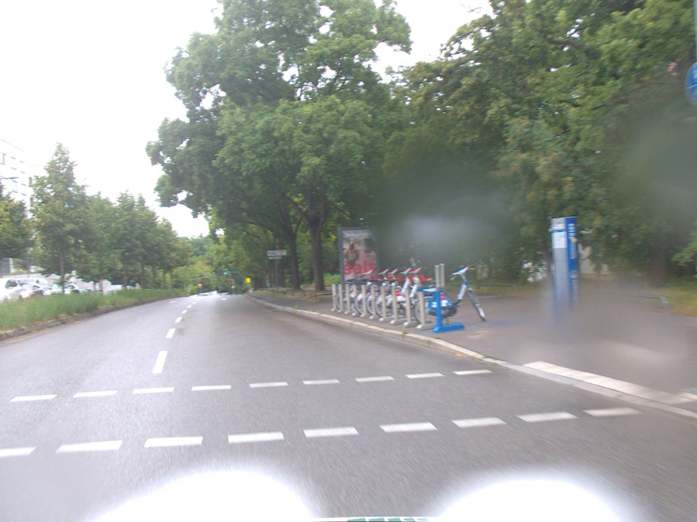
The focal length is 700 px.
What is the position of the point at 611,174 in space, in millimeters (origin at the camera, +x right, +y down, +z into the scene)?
(6685, -2102, 17670)

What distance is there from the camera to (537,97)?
2114 cm

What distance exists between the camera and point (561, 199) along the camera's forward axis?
1723cm

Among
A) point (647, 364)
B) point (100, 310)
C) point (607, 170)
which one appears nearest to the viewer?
point (647, 364)

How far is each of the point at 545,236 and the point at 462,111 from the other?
4432 mm

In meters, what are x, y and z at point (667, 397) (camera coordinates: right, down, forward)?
(3.26, 1.34, 7.13)

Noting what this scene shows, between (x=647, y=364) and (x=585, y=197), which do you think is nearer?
(x=647, y=364)

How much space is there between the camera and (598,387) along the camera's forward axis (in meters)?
7.90

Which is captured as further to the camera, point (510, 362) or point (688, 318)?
point (688, 318)

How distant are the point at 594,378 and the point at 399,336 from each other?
5905 millimetres

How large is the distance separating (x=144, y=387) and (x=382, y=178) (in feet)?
59.8

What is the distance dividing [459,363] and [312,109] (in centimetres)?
1562

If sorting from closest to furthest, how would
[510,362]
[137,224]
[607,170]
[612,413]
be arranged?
[612,413]
[510,362]
[607,170]
[137,224]

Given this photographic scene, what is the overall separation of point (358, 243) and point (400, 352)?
1366 centimetres

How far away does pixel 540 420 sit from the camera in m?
6.55

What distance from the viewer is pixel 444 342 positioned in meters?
12.0

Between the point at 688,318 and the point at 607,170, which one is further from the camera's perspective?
the point at 607,170

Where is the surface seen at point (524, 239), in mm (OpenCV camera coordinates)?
(5673, -652, 22485)

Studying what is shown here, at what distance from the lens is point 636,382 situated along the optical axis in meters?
7.79

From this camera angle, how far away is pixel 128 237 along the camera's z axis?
46756 mm

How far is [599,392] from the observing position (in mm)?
7758

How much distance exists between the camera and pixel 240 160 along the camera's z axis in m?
25.8

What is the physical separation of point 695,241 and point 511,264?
782 cm
